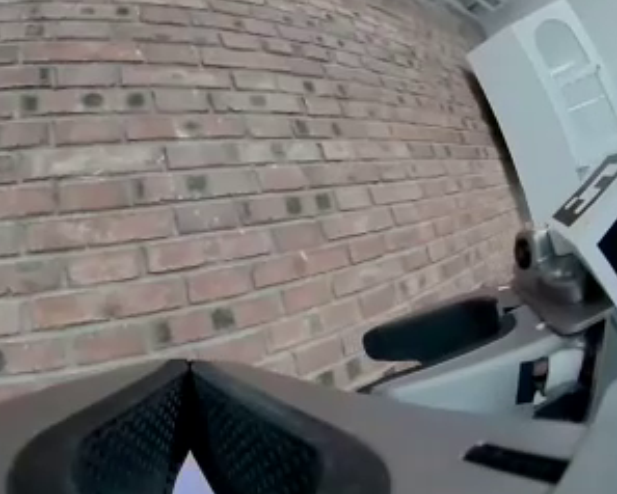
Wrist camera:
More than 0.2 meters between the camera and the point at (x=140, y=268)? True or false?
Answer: True
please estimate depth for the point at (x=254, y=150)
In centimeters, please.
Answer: Estimated at 60.7 centimeters.
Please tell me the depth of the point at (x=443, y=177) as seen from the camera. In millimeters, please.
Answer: About 1045 millimeters from the camera.
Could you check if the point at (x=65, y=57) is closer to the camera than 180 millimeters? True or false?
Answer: False
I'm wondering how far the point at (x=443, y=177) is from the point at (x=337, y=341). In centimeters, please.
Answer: About 68.1 centimeters apart.
